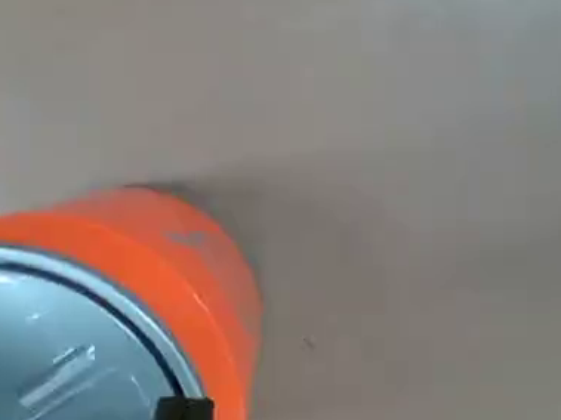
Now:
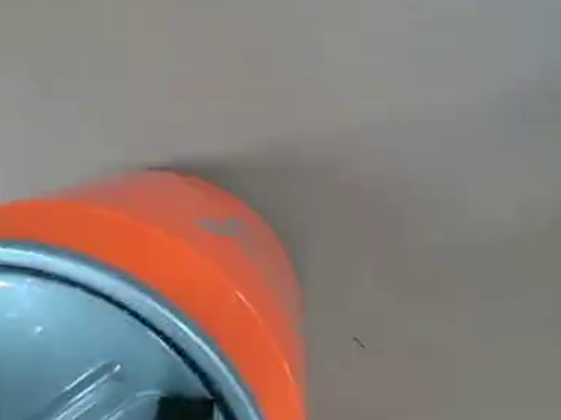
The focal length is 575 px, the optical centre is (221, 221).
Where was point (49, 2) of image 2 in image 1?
[49, 33]
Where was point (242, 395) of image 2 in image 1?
[186, 370]
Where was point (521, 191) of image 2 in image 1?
[457, 216]
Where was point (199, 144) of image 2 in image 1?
[176, 164]
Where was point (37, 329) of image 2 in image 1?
[32, 316]
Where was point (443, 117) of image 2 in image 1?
[391, 149]
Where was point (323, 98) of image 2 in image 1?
[287, 128]
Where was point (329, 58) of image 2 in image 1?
[293, 93]
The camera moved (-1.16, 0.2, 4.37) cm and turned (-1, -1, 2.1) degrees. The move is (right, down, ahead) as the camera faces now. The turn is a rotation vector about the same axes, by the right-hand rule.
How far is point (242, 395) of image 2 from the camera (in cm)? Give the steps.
Match in image 1: (186, 370)
Lens distortion: small
Without the rotation = (186, 370) rotated by (1, 1, -2.1) degrees = (201, 360)
Shift in x = 201 − 242 = -41 px
Pixels from centre = 201 − 221 = -20 px
Depth = (focal length × move right − pixels from centre × move ahead) / shift = (575 × (-1.16) − (-20) × 4.37) / (-41) = (-667 − (-87.4)) / (-41) = -579.6 / (-41) = 14.1 cm
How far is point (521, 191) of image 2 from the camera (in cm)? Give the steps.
Match in image 1: (457, 216)
Lens distortion: small
Without the rotation = (457, 216) rotated by (1, 1, -2.1) degrees = (468, 197)
Shift in x = 468 − 521 = -53 px
Pixels from centre = 468 − 221 = 247 px
Depth = (focal length × move right − pixels from centre × move ahead) / shift = (575 × (-1.16) − 247 × 4.37) / (-53) = (-667 − 1079.39) / (-53) = -1746.39 / (-53) = 33.0 cm
